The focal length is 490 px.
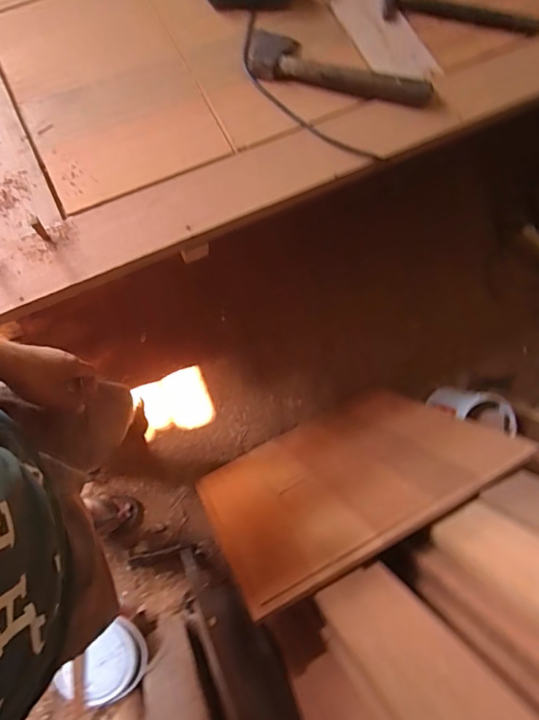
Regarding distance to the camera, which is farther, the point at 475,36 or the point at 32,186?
the point at 475,36

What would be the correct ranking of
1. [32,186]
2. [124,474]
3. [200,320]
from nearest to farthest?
[32,186] < [124,474] < [200,320]

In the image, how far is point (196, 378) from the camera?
4.845 ft

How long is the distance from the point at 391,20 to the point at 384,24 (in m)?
0.014

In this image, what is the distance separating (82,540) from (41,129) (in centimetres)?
64.2

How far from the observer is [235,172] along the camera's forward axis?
777 millimetres

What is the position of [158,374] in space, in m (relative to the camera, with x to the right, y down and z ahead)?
(-0.339, 0.044, 1.471)

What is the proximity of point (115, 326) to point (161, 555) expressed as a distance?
687mm

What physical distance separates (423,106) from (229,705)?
3.537ft

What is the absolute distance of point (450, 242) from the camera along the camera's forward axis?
1.641 m

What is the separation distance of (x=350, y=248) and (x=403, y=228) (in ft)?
0.590

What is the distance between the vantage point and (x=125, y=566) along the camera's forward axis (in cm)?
132.4

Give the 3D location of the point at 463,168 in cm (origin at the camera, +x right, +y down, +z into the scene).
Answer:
(61.2, -60.8, 156.4)

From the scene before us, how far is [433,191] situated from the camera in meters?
1.588

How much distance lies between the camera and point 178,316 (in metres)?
1.530

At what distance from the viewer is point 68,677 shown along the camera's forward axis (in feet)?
3.497

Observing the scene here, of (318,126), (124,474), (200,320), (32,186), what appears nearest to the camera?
(32,186)

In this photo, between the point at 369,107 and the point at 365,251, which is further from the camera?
the point at 365,251

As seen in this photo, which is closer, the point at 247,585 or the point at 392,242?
the point at 247,585

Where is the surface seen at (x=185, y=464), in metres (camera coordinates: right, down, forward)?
(-0.245, 0.303, 1.417)

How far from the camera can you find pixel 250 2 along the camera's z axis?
86.1 centimetres

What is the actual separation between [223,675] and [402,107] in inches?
42.13

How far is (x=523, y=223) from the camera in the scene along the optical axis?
5.374 ft
